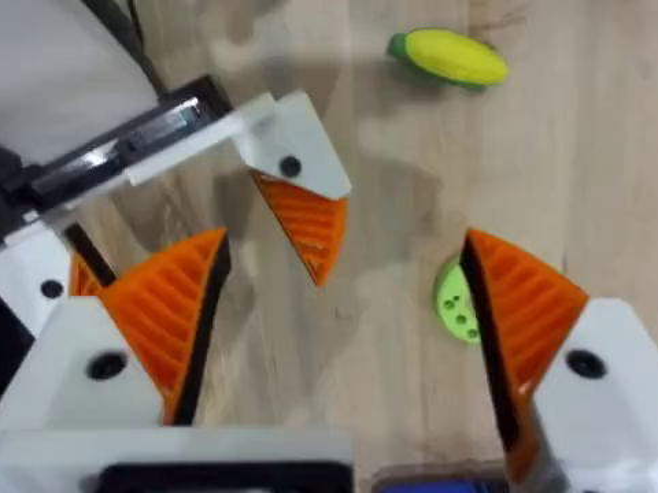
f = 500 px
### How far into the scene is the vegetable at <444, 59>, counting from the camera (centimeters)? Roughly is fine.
around 36cm

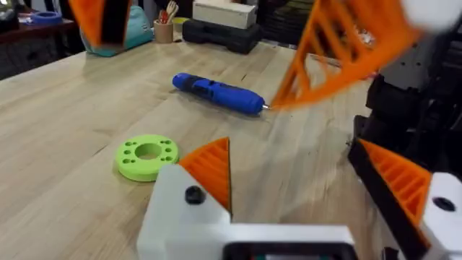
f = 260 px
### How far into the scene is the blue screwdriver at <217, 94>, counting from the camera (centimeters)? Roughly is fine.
around 54cm

